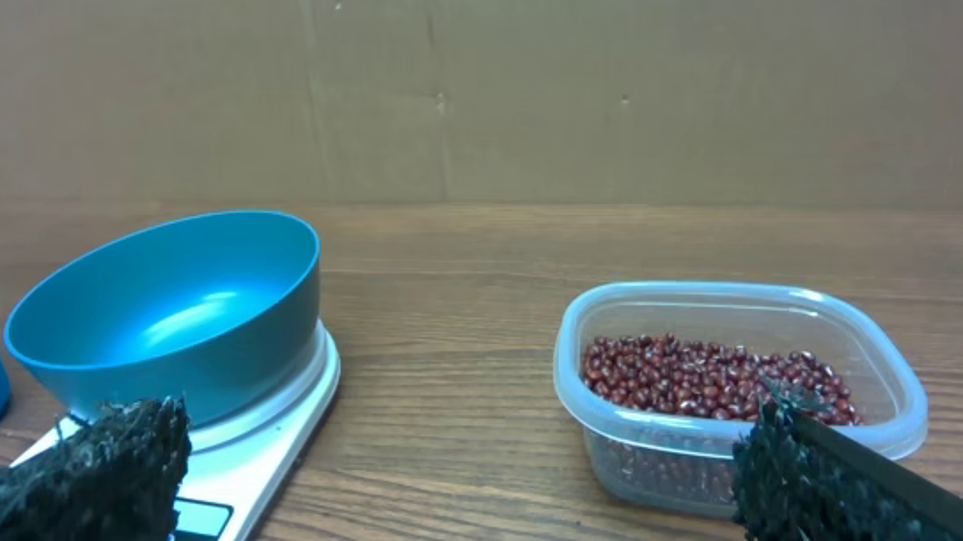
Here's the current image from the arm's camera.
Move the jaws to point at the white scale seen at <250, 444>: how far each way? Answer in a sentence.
Move 12.3cm left and 17.2cm down.
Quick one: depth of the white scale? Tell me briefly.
Estimated at 31.5cm.
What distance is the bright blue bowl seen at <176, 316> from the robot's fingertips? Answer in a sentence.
That's about 36.3cm.
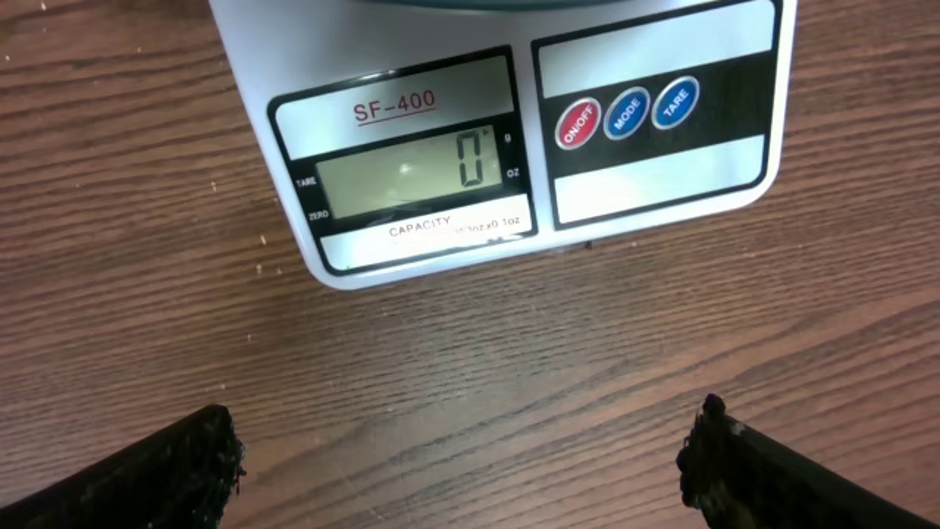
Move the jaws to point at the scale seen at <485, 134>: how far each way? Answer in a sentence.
Move 0.5cm right and 4.6cm up.
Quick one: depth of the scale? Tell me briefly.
Estimated at 13.7cm.
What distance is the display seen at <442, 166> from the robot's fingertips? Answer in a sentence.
That's about 7.8cm.
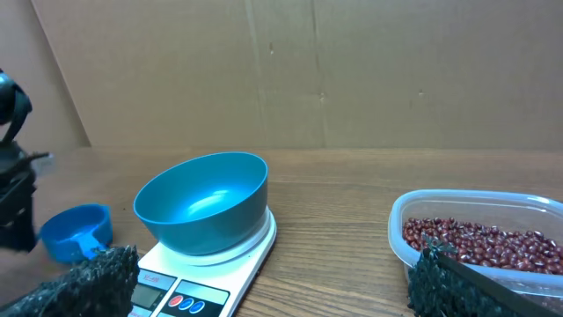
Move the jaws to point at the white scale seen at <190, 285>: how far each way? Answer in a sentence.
Move 9.8cm left and 18.7cm down.
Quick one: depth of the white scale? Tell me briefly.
Estimated at 31.2cm.
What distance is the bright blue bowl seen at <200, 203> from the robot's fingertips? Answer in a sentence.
That's about 34.9cm.
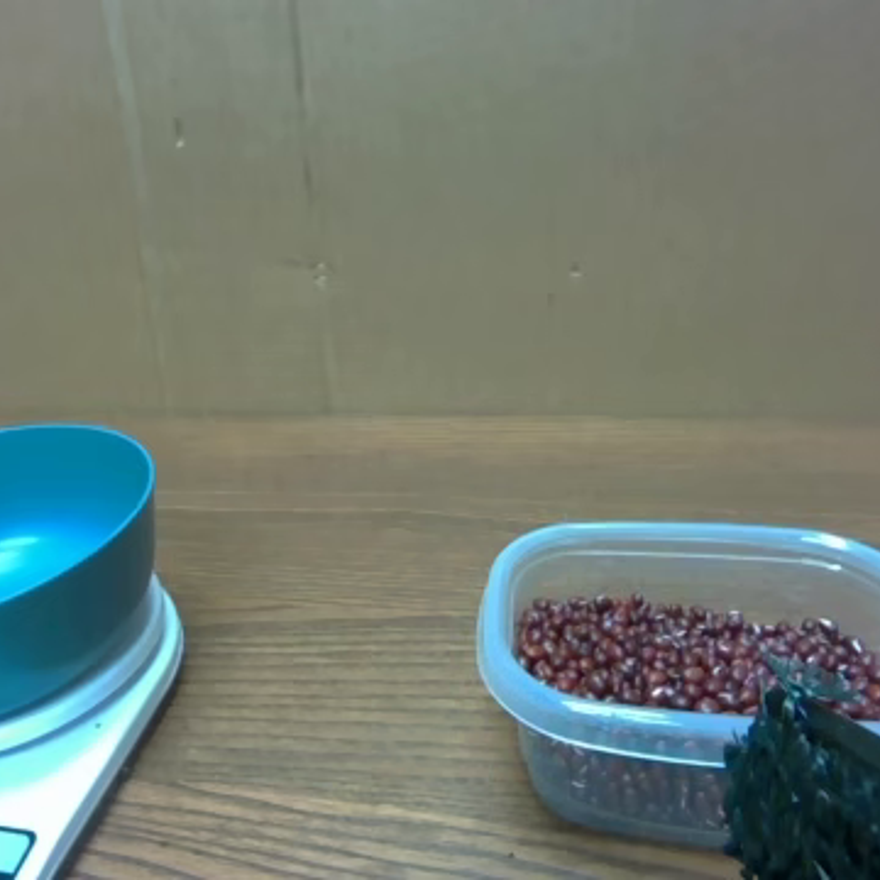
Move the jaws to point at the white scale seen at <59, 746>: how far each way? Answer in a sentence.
Move 12.3cm left and 17.2cm down.
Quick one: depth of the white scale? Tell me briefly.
Estimated at 31.5cm.
